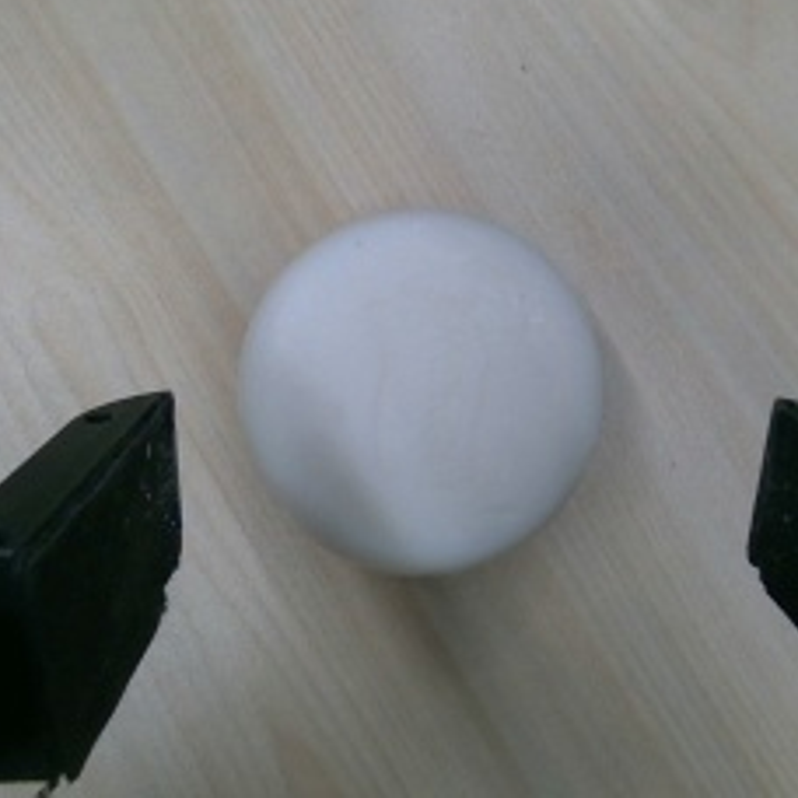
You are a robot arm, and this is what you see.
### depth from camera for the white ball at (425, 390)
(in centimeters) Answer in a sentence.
Seen from the camera, the white ball at (425, 390) lies at a depth of 12.8 centimeters.

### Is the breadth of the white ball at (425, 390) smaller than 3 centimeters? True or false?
False.

